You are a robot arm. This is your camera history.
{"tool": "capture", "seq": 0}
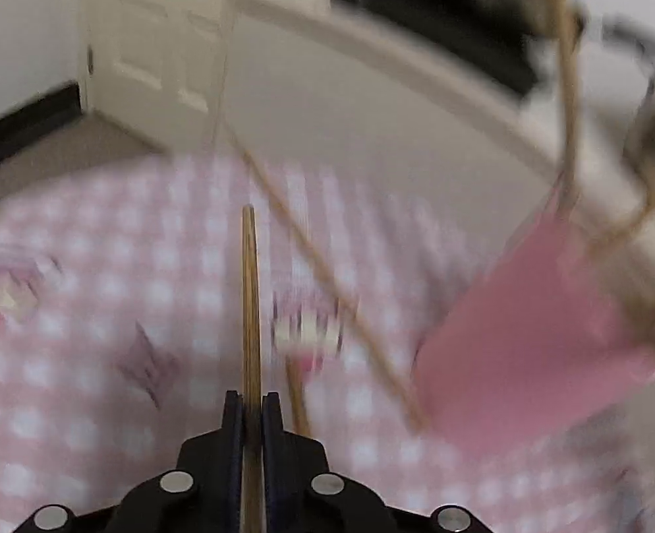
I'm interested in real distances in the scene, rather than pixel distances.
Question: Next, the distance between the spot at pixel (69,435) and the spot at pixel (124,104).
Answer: 144.7 centimetres

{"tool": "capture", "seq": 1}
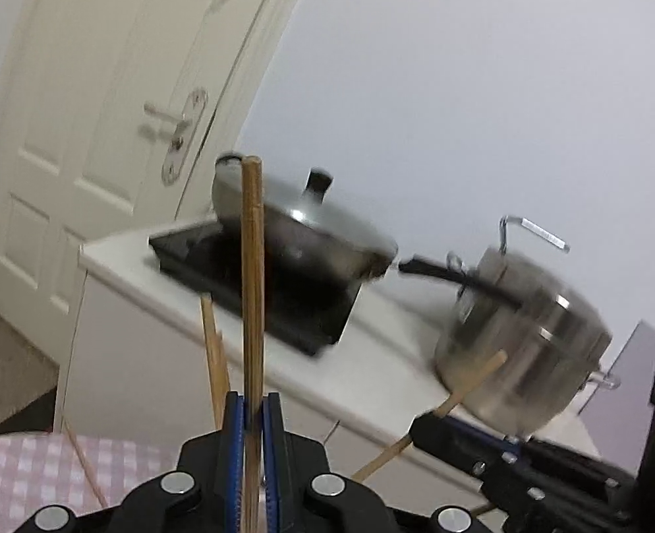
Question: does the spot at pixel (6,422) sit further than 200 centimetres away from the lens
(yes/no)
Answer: no

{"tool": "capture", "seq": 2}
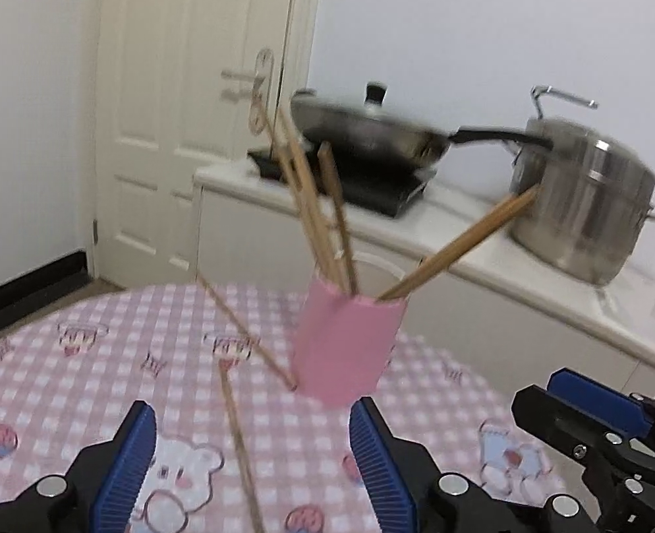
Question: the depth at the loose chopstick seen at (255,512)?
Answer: 23.0 centimetres

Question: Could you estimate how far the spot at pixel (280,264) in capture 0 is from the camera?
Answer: 22.0 centimetres

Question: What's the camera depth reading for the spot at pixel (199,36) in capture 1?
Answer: 86.3 centimetres

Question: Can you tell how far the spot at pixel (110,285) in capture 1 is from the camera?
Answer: 46.9 centimetres

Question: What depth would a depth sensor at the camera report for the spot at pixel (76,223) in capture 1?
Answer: 104.5 centimetres

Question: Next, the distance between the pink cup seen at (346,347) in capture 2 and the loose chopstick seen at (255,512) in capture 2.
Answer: 14.1 centimetres

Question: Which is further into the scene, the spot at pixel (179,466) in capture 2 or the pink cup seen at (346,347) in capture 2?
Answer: the pink cup seen at (346,347) in capture 2

